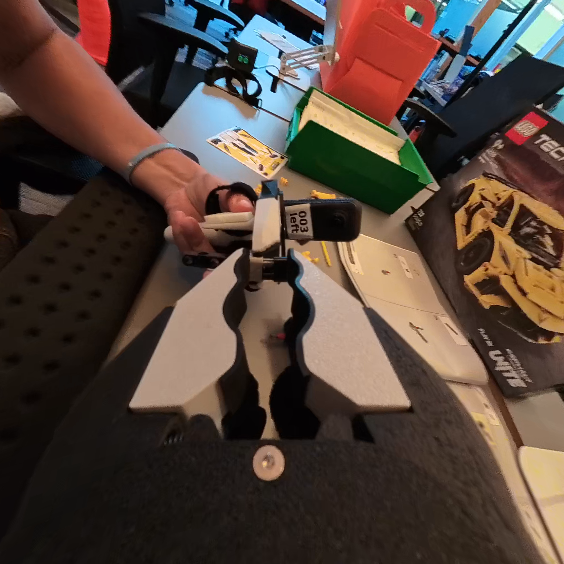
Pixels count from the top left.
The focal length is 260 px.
In this image, the surface at (512, 118) is behind the surface at (372, 296) by roughly 0.602m.
In this photo, of the surface at (512, 399) and the surface at (10, 92), the one closer to the camera is the surface at (10, 92).
Relative to the camera, the surface at (325, 244) sits at a depth of 0.445m.
Measured point to point, the surface at (372, 296) and the surface at (10, 92) are 0.515m apart.
The distance from the surface at (512, 118) to the surface at (325, 244) is 1.099m.
